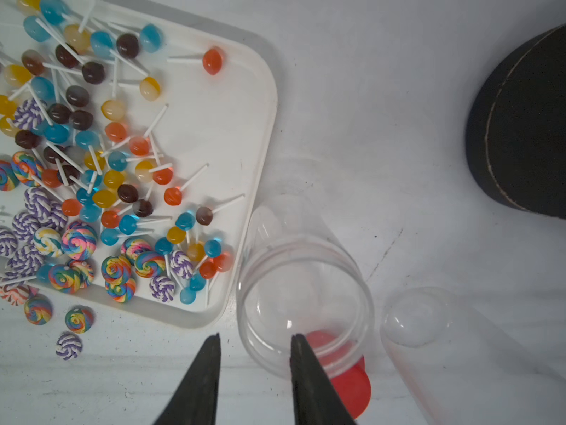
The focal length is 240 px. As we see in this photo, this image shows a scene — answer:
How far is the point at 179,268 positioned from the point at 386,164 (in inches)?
7.43

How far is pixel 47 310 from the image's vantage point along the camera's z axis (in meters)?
0.206

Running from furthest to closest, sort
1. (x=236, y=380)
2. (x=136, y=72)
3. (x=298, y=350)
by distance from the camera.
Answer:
1. (x=236, y=380)
2. (x=136, y=72)
3. (x=298, y=350)

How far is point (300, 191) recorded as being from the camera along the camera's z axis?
0.199 meters

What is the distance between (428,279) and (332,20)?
209 millimetres

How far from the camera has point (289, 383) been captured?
0.242 metres

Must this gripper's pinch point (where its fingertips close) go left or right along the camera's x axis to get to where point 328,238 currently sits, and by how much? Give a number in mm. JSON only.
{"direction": "right", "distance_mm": 48}

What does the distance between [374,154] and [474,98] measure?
76mm

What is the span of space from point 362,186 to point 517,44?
0.438 feet

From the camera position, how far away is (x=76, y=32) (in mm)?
154

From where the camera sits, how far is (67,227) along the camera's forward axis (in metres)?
0.189

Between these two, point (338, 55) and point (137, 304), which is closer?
point (338, 55)

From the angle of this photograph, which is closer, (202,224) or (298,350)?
(298,350)

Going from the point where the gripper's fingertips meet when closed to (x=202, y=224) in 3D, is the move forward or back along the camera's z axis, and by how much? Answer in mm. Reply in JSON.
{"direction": "forward", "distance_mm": 95}

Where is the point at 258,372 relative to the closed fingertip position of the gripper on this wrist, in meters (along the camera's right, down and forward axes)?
(-0.014, 0.099, 0.143)

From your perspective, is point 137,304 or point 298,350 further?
point 137,304

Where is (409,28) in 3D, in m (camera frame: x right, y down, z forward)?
(0.087, -0.121, 0.179)

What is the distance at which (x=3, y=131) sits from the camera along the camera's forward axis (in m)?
0.161

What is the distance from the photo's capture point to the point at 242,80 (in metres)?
0.176

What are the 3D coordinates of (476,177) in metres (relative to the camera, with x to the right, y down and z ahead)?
(0.144, -0.025, 0.198)

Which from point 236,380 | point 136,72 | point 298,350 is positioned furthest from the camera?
point 236,380

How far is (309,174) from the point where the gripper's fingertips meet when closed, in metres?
0.133

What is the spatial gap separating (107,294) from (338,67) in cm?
26.8

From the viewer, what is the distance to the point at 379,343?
0.772 ft

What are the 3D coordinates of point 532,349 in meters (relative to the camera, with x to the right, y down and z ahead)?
(0.222, 0.115, 0.244)

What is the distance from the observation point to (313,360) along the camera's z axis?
0.080 meters

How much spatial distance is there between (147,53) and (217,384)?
20.3 cm
